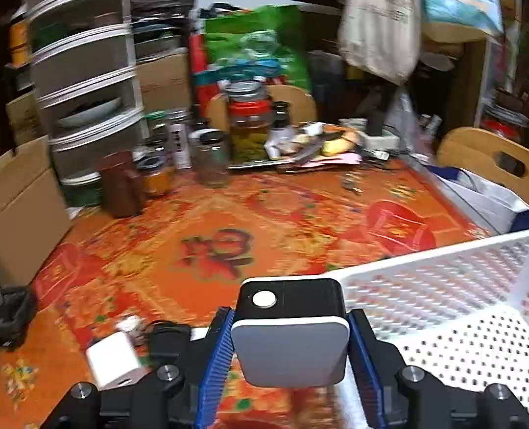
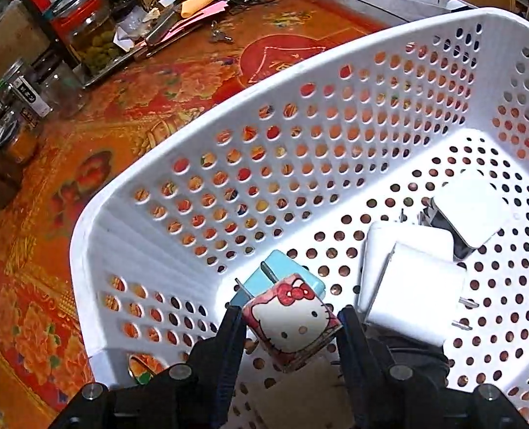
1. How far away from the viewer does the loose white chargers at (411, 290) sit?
127mm
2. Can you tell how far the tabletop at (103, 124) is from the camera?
387mm
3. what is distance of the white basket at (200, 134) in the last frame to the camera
128mm
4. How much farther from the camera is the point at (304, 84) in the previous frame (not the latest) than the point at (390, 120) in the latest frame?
931mm
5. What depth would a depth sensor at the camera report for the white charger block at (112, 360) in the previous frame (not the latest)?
265mm
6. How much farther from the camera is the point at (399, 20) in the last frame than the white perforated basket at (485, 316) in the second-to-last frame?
55mm
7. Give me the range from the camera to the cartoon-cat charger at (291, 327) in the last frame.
101mm
